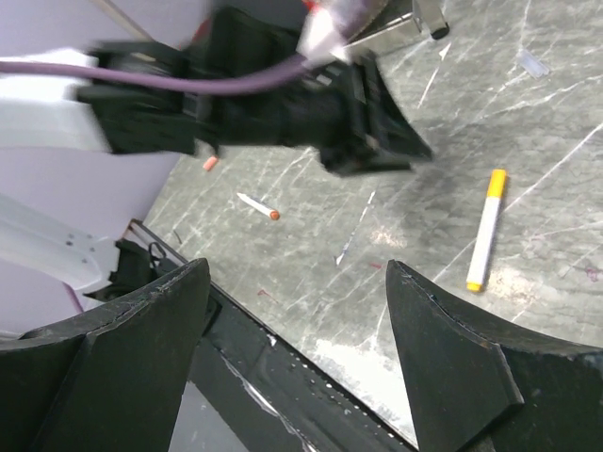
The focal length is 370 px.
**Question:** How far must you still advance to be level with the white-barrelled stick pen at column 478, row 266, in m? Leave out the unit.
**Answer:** 0.111

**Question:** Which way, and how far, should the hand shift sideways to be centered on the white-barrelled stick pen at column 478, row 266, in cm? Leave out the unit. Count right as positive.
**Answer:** 16.3

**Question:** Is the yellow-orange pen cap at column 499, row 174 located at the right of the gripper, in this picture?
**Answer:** Yes

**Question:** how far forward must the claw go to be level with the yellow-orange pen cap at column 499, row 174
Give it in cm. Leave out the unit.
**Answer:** 18.6

